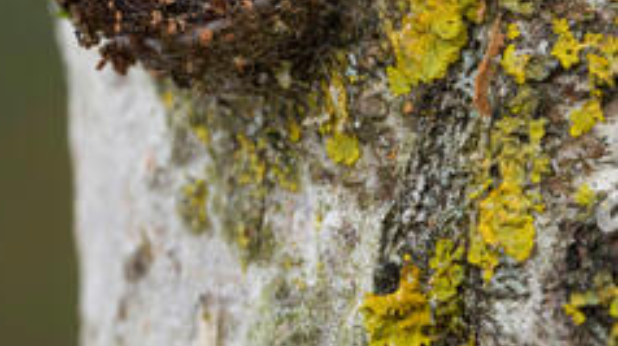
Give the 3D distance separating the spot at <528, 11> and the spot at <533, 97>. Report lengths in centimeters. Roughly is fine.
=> It comes to 1 centimeter.
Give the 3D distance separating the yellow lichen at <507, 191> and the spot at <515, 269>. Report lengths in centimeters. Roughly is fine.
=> It comes to 1 centimeter.
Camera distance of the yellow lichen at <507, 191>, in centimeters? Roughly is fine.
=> 27 centimeters or so.
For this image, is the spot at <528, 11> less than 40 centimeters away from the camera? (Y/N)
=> Y.
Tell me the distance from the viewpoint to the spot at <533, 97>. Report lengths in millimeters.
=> About 271 millimeters from the camera.
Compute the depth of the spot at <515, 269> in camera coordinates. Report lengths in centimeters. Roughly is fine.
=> Close to 27 centimeters.
